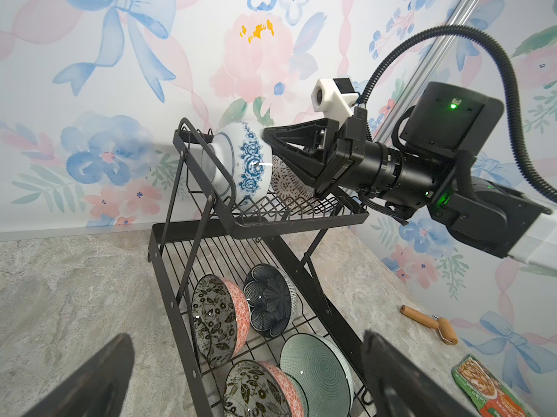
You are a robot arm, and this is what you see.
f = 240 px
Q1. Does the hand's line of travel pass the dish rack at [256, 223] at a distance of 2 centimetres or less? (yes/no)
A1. No

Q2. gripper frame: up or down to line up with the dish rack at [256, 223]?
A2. Down

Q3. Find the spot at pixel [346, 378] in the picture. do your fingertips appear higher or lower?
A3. Higher

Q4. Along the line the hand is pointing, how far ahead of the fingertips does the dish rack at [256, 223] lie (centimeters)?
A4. 14.8 centimetres

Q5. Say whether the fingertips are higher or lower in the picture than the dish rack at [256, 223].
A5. Lower

